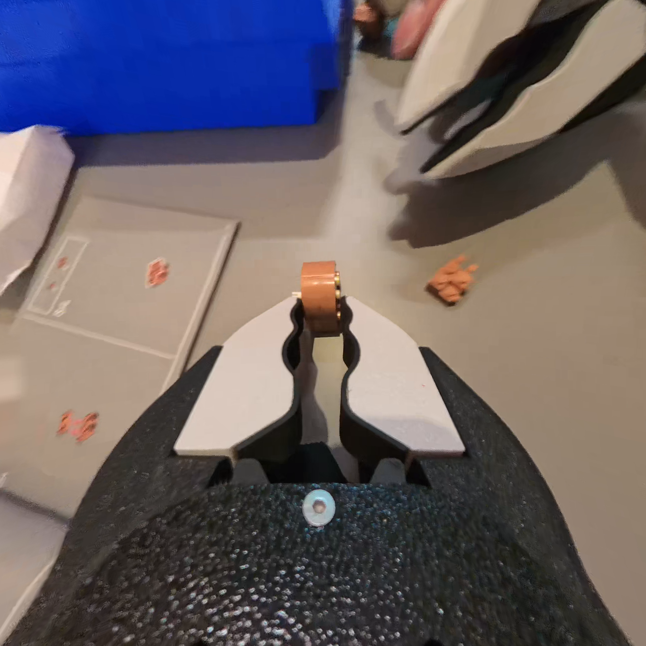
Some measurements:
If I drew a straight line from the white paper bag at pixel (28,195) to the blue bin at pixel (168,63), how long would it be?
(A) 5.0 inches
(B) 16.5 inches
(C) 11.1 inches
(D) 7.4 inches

A

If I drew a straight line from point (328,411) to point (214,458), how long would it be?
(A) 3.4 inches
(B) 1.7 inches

A

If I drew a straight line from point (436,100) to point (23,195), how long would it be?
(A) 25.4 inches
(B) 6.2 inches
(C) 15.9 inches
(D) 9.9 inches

D

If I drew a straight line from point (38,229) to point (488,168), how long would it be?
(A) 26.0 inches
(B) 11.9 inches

B

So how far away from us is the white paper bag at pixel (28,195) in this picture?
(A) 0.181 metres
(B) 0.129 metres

A

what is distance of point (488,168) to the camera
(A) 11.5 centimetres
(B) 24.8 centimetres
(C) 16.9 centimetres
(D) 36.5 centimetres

C

